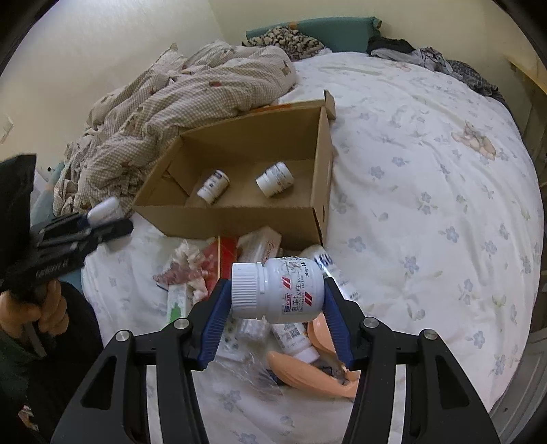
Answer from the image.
The point at column 210, row 400 appears at a camera distance of 16.5 cm.
Relative to the camera, the point at column 137, row 215 is deeper than the point at column 296, row 193 by 10.1 cm.
Judging by eye, the point at column 156, row 80 is 44.8 cm from the camera.
From where the picture was taken, the point at column 322, row 118 is about 24.9 cm away.
Of the point at column 236, row 279 and the point at column 231, row 347, the one farther from the camera is the point at column 231, row 347.
The estimated distance from the point at column 296, row 193 to the point at column 156, row 80 is 57.8 cm.
The point at column 210, row 400 and the point at column 236, row 279 are 18.3 cm apart.
